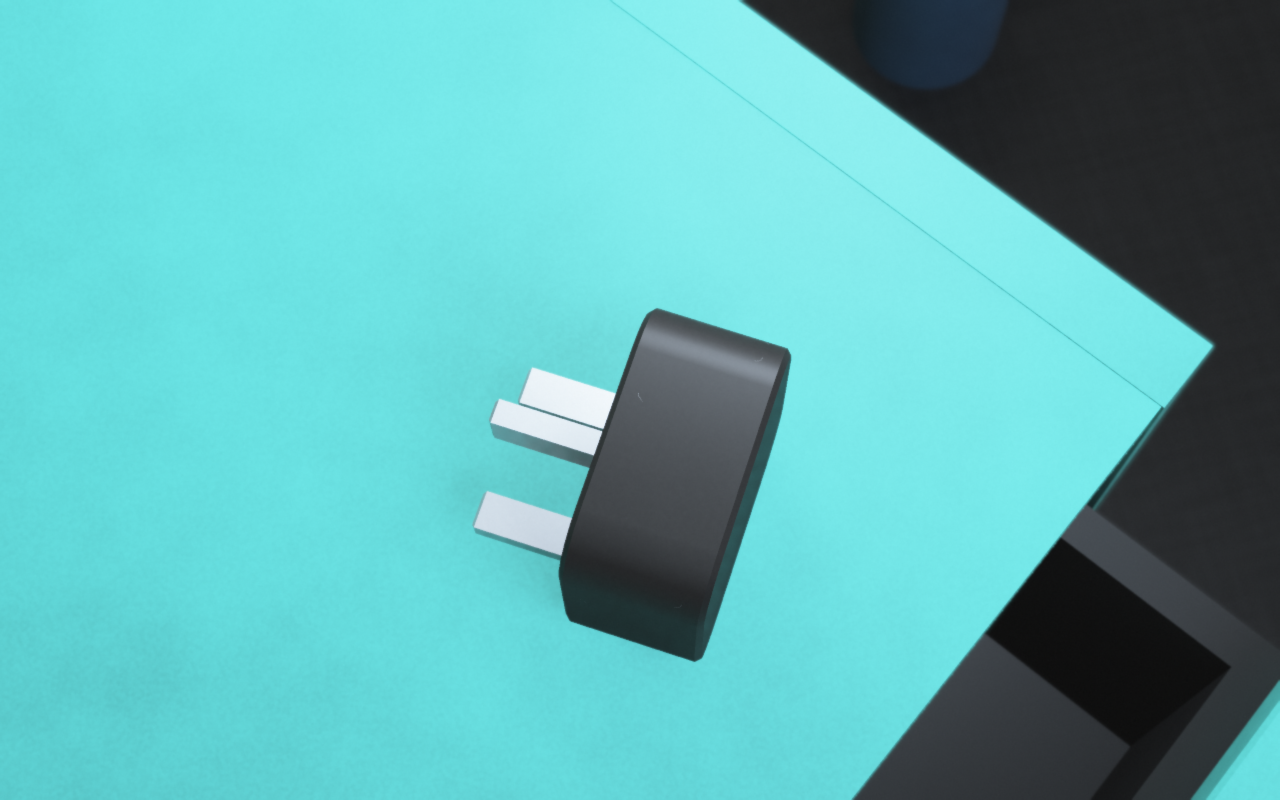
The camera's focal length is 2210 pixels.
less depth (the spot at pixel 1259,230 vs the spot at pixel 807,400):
The spot at pixel 807,400
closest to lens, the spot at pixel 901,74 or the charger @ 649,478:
The charger @ 649,478
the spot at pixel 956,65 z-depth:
43.5 in
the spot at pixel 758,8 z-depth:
44.9 in
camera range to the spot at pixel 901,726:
14.0 in
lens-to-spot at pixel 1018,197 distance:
43.6 in
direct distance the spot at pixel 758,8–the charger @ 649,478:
33.3 in
